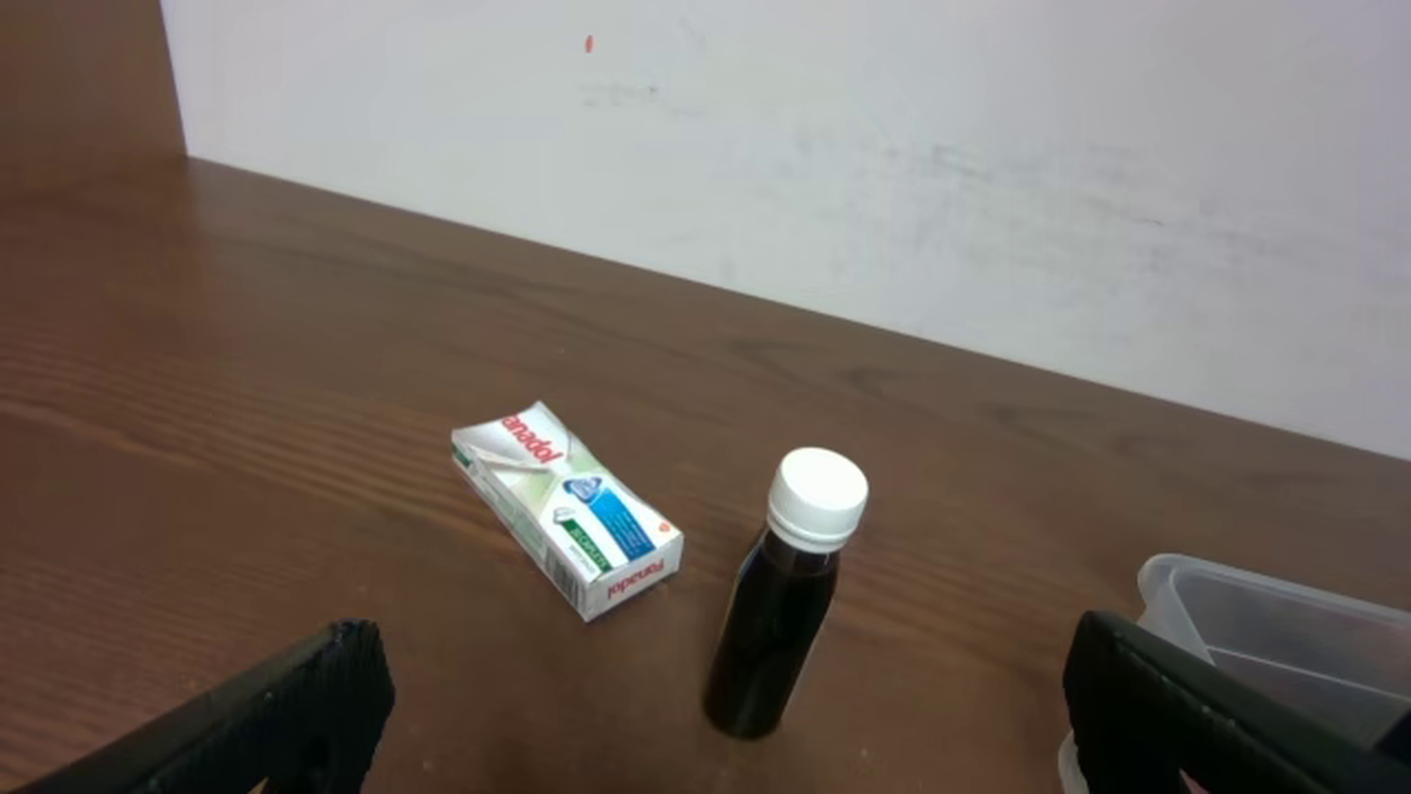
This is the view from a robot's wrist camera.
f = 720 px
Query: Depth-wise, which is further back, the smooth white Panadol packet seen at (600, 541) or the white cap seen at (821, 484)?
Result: the smooth white Panadol packet
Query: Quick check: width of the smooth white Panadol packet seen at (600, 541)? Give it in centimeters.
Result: 4.8 cm
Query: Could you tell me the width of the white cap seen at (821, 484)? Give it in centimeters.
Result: 2.8 cm
